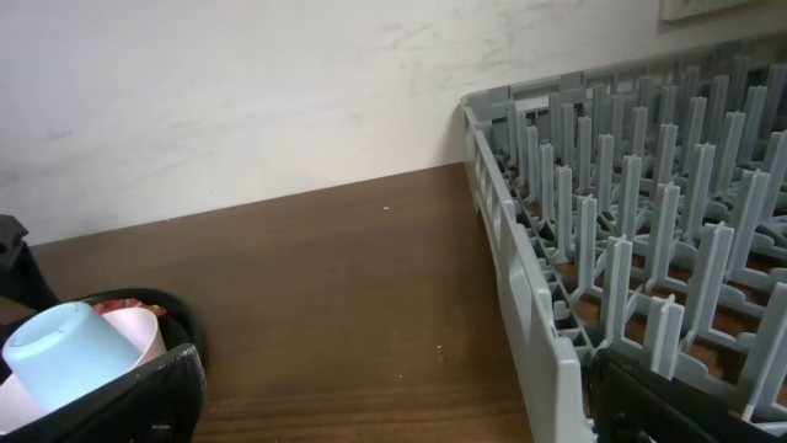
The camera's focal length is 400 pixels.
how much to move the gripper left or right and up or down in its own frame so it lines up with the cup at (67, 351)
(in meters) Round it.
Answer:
0.24 meters left; 0.14 meters down
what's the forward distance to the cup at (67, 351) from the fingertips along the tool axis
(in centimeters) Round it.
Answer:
about 15 centimeters
